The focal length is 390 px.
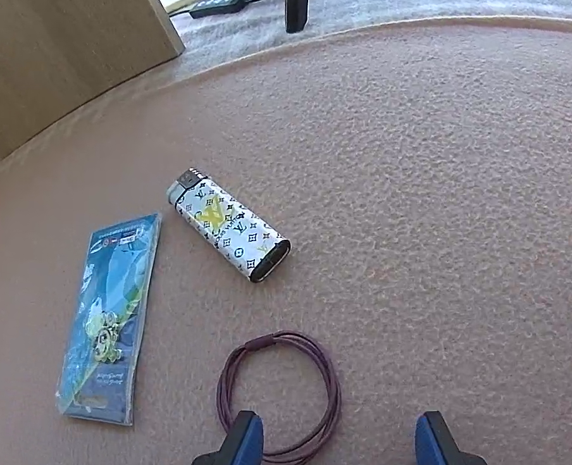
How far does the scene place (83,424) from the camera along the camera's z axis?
168mm

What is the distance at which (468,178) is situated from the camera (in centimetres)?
15.1

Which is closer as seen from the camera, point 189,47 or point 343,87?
point 343,87

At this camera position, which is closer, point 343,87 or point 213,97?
point 343,87

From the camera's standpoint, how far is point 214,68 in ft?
0.89

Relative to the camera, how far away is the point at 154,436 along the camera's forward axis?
0.486 ft

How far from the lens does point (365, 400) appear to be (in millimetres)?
123

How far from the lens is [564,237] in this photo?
0.12 metres

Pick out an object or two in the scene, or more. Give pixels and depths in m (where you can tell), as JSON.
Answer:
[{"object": "pink mat", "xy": [462, 185], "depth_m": 0.151}, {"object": "wooden board", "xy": [7, 27]}, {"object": "white patterned lighter", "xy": [231, 226], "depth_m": 0.171}, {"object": "blue plastic-wrapped card packet", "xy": [108, 324], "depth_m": 0.180}]

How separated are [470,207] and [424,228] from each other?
0.84 inches

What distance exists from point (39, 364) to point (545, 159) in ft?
0.98

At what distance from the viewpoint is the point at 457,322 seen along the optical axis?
12.4cm

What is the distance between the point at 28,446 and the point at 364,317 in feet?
0.72

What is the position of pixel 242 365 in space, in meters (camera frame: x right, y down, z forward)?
(-0.018, 0.052, 0.148)

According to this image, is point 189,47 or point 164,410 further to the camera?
point 189,47

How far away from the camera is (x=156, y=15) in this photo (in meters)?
0.29

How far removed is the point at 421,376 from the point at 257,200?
11.0cm

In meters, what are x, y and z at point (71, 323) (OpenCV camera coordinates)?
(-0.130, 0.047, 0.205)
